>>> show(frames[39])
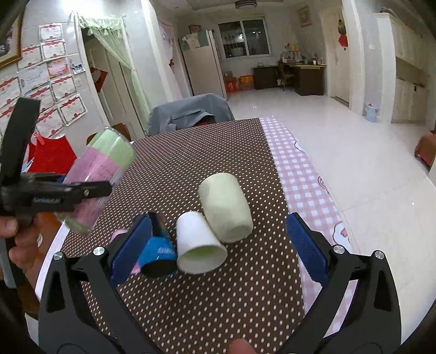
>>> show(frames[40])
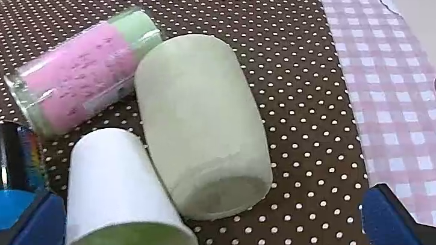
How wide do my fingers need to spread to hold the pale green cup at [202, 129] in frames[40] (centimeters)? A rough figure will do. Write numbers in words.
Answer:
Seven centimetres.
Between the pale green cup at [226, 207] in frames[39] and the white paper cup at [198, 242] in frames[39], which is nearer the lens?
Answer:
The white paper cup.
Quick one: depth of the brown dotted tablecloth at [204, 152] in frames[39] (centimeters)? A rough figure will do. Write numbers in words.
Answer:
Fifty-two centimetres.
